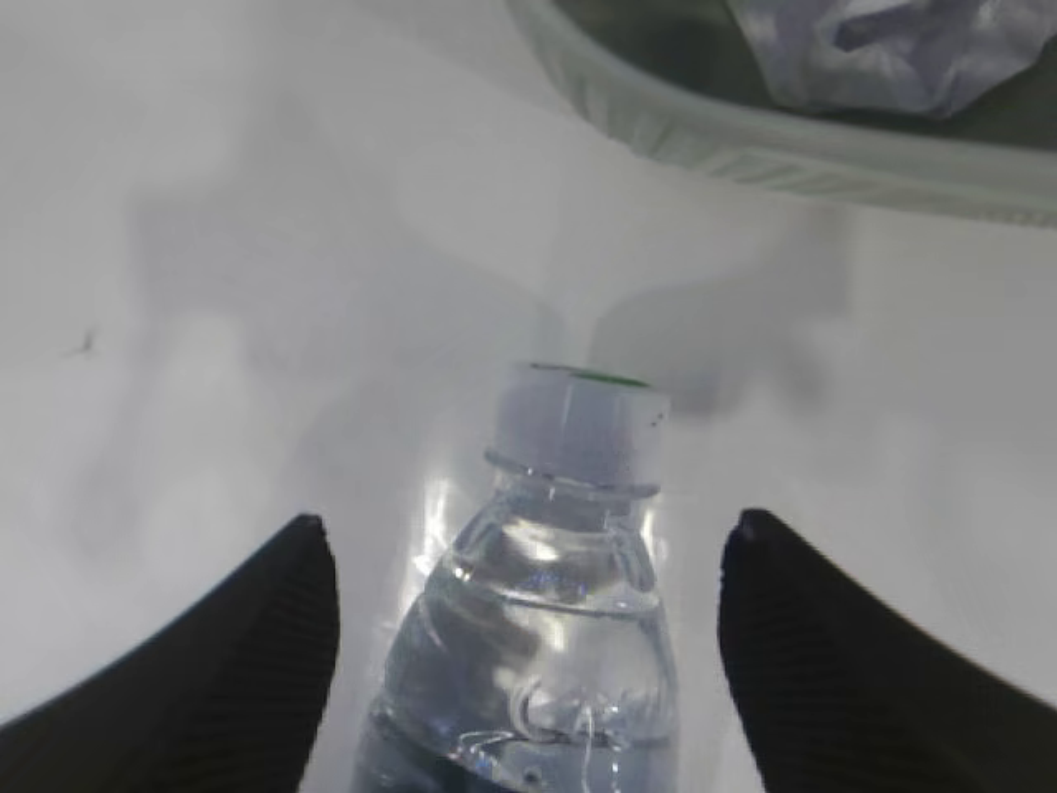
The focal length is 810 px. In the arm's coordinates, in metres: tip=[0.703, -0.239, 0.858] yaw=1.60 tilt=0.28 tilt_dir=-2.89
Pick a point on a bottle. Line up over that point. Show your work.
Bottle: pixel (530, 684)
Going straight down, the gripper lands at: (534, 443)
Offset right in the image: about 0.001 m
Offset up in the image: about -0.044 m
Image right, in the arm's axes = (cos(yaw), sin(yaw)) = (cos(1.60), sin(1.60)) = (-0.029, 1.000)
Image up, in the arm's axes = (-sin(yaw), cos(yaw)) = (-1.000, -0.029)
Move = offset right * image right + offset up * image up = 0.001 * (-0.029, 1.000) + (-0.044) * (-1.000, -0.029) = (0.044, 0.002) m
Goal = tip + move = (0.703, -0.239) + (0.044, 0.002) = (0.747, -0.237) m
Distance to move = sqrt(0.044^2 + 0.002^2) = 0.044 m
Lined up before the move (within 0.02 m)? 0.044 >= 0.02, so no
